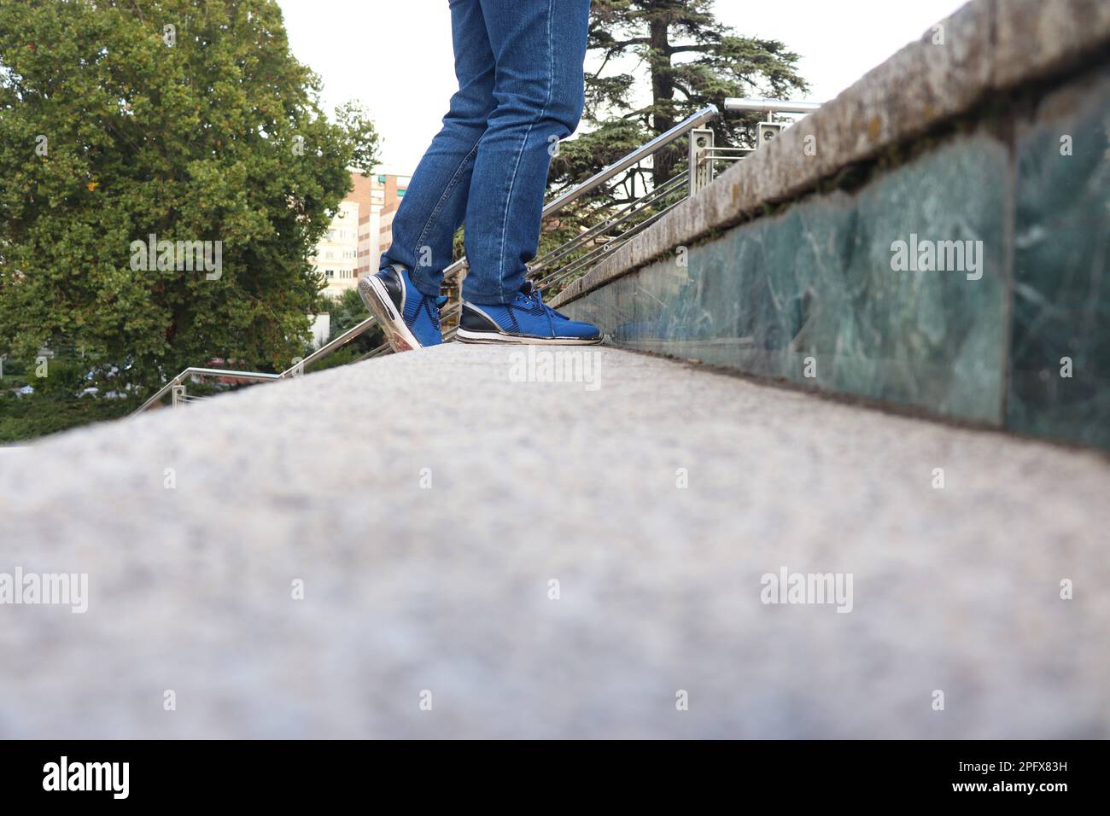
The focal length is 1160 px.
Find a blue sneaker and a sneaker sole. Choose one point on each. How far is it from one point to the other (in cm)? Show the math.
Blue sneaker: at (522, 323), depth ≈ 241.0 cm
Sneaker sole: at (520, 339), depth ≈ 239.7 cm
Offset in the image plane ≈ 3.4 cm
Depth offset = 241.0 - 239.7 = 1.3 cm
Straight-line distance = √(offset in the image plane² + depth offset²) = √(3.4² + 1.3²) = 3.6 cm
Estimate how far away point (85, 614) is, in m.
1.201
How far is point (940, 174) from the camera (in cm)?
150.3
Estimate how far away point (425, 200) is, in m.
2.414
